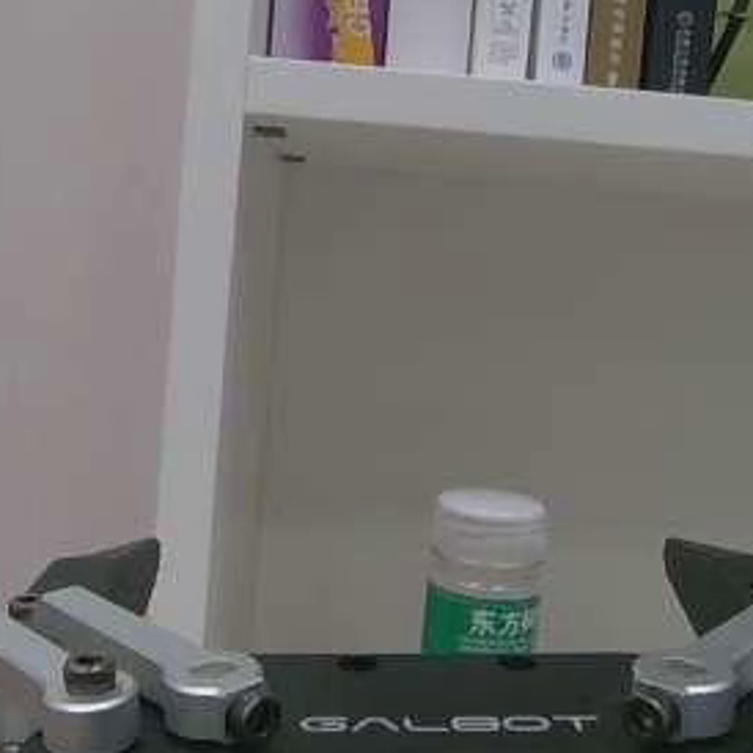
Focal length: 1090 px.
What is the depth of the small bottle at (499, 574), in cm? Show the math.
Real size ~ 3.8 cm
Edges: (429, 568), (541, 579)
Apparent size = sqrt((541 - 429)**2 + (579 - 568)**2) = 113 px
Distance = focal length * real size / apparent size = 1090 * 3.8 / 113 = 36.7 cm
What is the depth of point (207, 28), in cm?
33.5
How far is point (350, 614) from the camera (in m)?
0.591
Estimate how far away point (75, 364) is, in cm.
59.4
